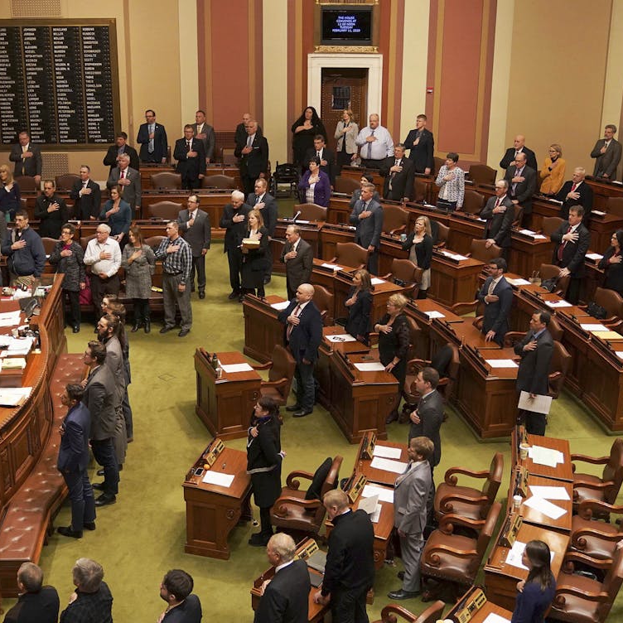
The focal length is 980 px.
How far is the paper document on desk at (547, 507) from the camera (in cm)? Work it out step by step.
Endpoints: (528, 498), (561, 516)
Real span ≈ 29.7 cm
Span in pixels = √((561 - 528)² + (516 - 498)²) = 38 px
Depth = focal length · real span / span in pixels = 980 · 29.7 / 38 = 765.9 cm
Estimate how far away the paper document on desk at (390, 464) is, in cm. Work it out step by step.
Endpoints: (371, 462), (405, 469)
Real span ≈ 30.6 cm
Span in pixels = √((405 - 371)² + (469 - 462)²) = 35 px
Depth = focal length · real span / span in pixels = 980 · 30.6 / 35 = 856.8 cm
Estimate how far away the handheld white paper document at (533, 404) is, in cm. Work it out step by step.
Endpoints: (518, 398), (551, 406)
Real span ≈ 33.5 cm
Span in pixels = √((551 - 518)² + (406 - 398)²) = 34 px
Depth = focal length · real span / span in pixels = 980 · 33.5 / 34 = 965.6 cm
